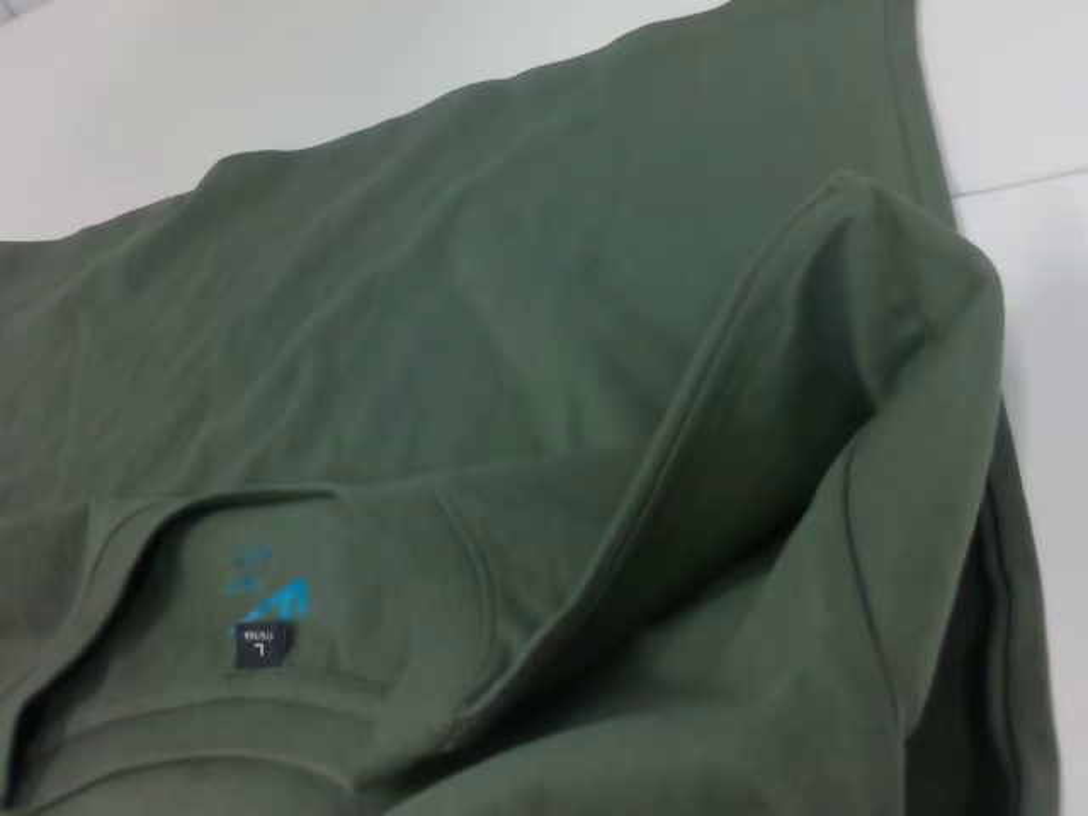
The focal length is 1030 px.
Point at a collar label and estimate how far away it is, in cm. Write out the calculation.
Location: (259, 645)
Opposite edges: (263, 623), (263, 667)
Size in pixels = 667 - 623 = 44 px
True size: about 1.4 cm
Distance = focal length * true size / size in pixels = 1030 * 1.4 / 44 = 32.8 cm
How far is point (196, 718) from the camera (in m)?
0.314
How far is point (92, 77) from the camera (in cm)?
85.5
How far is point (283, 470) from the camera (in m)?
0.376
